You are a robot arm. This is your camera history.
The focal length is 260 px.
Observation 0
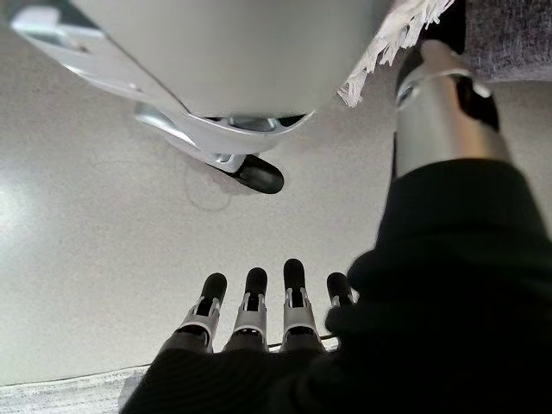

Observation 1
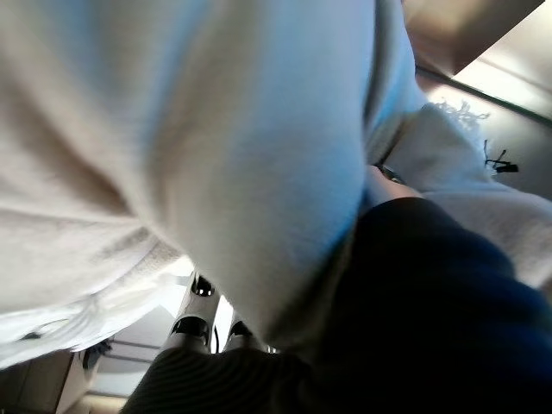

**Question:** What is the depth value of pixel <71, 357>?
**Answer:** roughly 111.6 centimeters

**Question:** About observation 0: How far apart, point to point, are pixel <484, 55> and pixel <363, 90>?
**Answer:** roughly 24.2 centimeters

